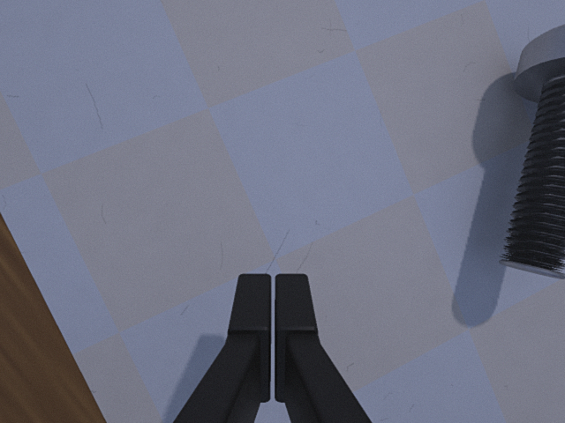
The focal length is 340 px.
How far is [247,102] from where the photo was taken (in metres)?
0.12

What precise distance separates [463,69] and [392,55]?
3.0 centimetres

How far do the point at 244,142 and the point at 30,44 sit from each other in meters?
0.08

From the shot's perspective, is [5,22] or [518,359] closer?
[5,22]

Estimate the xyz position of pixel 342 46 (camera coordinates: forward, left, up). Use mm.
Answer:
(127, -22, 62)

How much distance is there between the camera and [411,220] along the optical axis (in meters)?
0.13

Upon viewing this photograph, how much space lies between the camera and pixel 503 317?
0.14 metres

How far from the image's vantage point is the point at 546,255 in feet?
0.37

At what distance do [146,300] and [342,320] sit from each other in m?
0.07

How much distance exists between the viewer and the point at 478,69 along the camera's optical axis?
0.14m

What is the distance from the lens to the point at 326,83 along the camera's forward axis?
12.6 centimetres

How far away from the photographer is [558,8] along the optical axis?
0.14m

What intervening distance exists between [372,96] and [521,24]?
71 millimetres

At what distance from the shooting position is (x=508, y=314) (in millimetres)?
139

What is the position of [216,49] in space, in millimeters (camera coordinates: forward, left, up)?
(120, 23, 57)

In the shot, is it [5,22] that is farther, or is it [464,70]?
[464,70]
